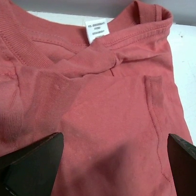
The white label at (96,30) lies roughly 4 in from the fingertips.
